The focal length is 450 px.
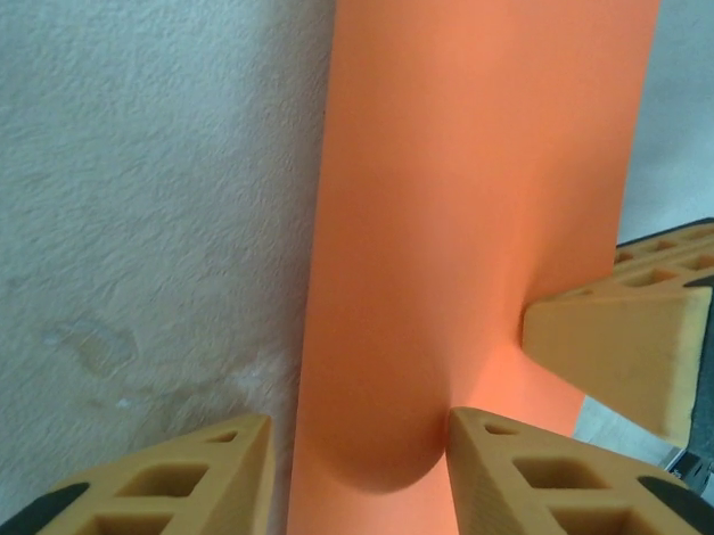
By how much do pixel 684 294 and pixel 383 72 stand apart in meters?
0.075

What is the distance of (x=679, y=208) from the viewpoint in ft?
0.709

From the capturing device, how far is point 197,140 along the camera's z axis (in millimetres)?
78

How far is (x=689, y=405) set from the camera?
0.305 feet

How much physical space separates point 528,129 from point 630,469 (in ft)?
0.224

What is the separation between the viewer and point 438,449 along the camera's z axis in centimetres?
10.2

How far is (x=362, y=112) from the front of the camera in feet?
0.265

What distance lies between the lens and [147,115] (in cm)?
7.2

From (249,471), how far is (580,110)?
10.4 cm

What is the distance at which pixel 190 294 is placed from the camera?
85 millimetres

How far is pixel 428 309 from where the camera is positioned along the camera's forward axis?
0.303 ft

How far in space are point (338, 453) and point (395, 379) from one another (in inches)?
0.82

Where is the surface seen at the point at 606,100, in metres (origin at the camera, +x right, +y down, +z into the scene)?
(0.060, -0.040, 0.106)

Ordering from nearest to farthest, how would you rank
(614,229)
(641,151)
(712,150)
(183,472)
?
(183,472) → (614,229) → (641,151) → (712,150)

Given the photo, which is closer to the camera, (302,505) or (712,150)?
(302,505)

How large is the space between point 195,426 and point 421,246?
0.060 meters

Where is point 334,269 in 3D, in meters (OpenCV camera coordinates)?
(-0.005, 0.000, 0.088)

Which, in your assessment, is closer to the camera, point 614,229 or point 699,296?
point 699,296

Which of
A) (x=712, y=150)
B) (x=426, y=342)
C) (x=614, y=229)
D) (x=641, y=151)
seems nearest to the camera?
(x=426, y=342)

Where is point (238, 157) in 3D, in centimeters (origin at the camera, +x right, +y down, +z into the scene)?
(-2.2, -2.1, 8.3)

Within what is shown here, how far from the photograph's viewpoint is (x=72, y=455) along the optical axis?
0.262 ft

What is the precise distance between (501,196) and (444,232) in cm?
1.8
